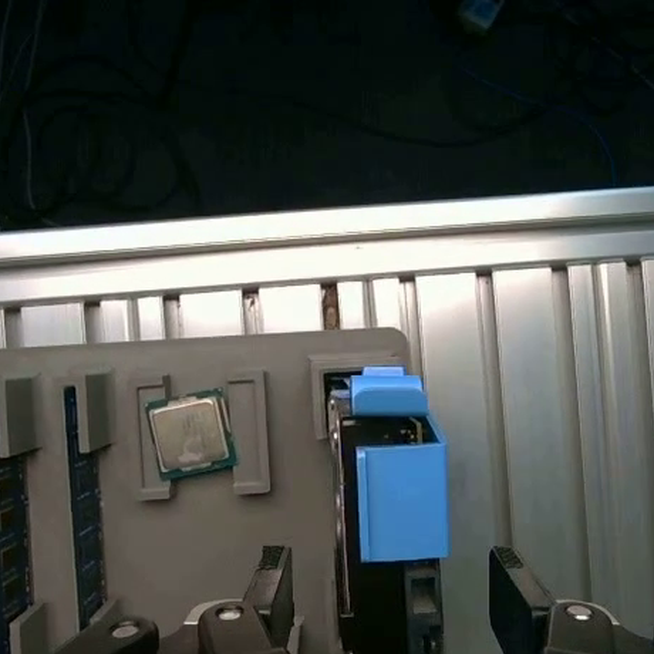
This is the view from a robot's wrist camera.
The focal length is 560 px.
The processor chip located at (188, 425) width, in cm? Roughly 3.6 cm.
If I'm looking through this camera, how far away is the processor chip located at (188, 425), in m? I'd say 0.263 m.
